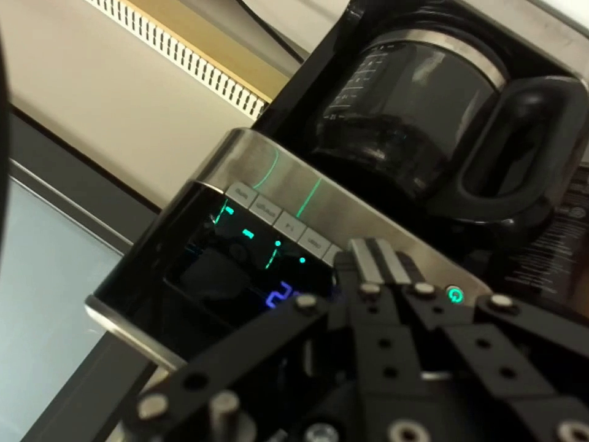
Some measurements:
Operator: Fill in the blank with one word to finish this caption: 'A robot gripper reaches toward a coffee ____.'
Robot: Maker
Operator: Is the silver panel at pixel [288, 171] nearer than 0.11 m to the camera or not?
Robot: nope
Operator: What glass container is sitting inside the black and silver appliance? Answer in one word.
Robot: Carafe
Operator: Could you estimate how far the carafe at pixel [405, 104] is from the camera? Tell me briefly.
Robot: About 0.320 m.
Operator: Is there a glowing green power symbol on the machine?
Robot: Yes, it's lit up green.
